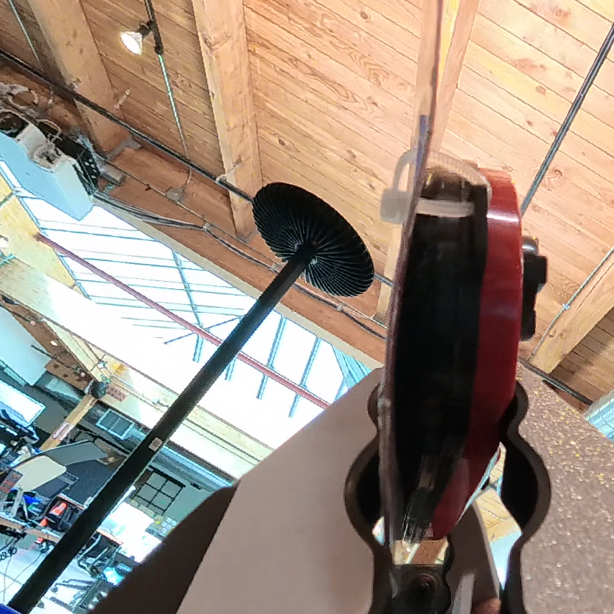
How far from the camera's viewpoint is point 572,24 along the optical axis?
2506mm

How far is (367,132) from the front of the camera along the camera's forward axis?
12.277ft

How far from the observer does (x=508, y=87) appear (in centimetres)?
290.0

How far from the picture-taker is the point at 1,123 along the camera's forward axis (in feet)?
15.315

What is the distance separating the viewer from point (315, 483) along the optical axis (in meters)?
0.092

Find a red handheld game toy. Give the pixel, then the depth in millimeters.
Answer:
[488, 337], 97 millimeters

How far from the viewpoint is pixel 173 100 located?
4677 millimetres

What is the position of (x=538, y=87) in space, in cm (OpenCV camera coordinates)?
(111.0, -100.2, 280.0)

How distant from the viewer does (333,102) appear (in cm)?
376.5

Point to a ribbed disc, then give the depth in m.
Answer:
(309, 247), 1.814 m

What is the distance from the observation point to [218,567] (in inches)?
3.09

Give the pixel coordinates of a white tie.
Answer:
[403,196]
